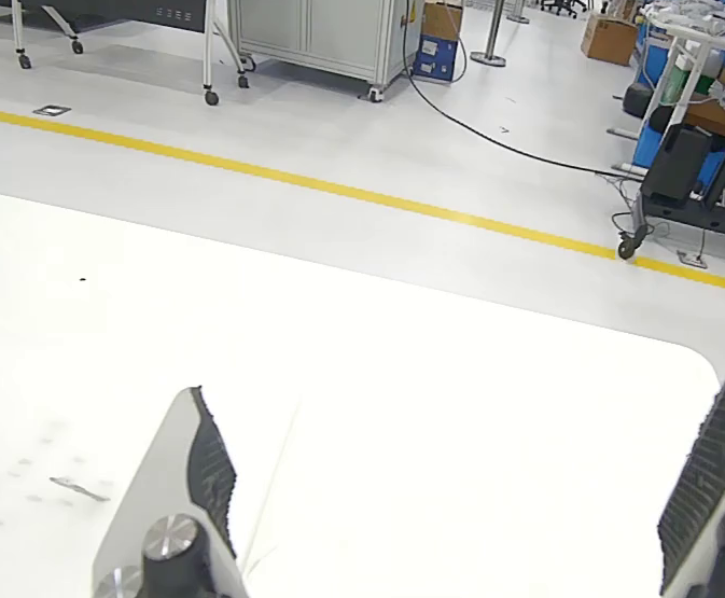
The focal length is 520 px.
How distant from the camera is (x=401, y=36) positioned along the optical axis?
298.3cm

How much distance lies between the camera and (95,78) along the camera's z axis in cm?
272.3

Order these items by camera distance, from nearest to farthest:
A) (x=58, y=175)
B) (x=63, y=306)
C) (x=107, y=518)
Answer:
(x=107, y=518) < (x=63, y=306) < (x=58, y=175)

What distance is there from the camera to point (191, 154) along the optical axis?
7.219 feet

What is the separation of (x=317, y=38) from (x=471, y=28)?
203.6cm

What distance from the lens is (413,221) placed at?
1.961 metres

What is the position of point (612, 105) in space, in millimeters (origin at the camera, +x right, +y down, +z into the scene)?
(1627, -1278, 3307)

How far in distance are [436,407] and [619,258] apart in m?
1.802

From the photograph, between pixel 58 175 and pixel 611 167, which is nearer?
pixel 58 175

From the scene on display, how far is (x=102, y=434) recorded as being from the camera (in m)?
0.343

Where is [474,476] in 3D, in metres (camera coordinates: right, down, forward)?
(0.077, 0.120, 0.337)

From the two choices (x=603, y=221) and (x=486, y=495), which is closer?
(x=486, y=495)

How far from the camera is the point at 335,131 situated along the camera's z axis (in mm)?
2515

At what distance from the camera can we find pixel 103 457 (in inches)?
13.03

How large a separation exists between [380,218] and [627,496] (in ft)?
5.549

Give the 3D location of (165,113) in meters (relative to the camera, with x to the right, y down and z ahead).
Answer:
(-0.869, -0.827, 2.483)

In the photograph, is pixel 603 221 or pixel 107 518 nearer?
pixel 107 518

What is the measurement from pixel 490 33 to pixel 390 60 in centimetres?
155.4

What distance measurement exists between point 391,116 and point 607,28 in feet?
8.740

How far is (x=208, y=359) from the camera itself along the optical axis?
405mm

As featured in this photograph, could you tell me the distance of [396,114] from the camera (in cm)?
275.0

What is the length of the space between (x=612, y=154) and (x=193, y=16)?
2.157 m

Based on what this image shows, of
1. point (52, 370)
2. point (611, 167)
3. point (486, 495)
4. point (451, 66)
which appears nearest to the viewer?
point (486, 495)
